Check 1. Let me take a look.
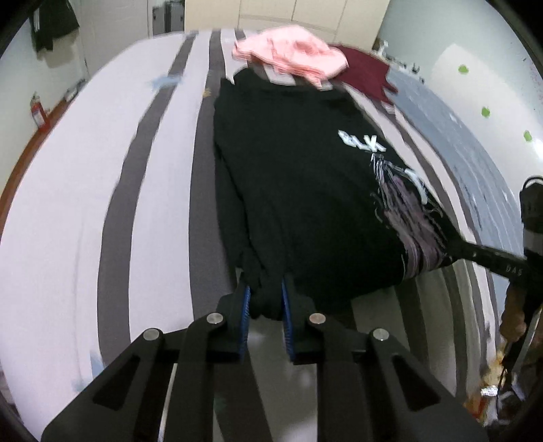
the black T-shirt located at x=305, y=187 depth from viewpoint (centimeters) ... 20.2
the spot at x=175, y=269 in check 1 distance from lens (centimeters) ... 18.1
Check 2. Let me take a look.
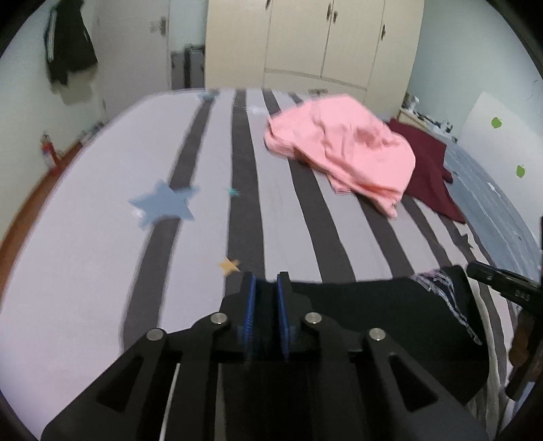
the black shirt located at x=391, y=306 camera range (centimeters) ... 17.2
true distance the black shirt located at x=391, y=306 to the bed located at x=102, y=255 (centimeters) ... 33.0
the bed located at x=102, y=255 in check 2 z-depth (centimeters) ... 19.7
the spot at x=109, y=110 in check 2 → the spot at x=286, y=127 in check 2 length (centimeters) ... 221.6
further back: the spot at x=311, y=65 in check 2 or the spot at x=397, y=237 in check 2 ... spot at x=311, y=65 in check 2
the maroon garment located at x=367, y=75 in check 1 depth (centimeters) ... 46.3
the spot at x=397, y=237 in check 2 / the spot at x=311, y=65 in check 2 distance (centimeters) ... 137.0
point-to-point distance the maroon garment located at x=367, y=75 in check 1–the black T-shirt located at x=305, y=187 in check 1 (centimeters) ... 55.7
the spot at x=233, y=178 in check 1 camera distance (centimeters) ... 20.5
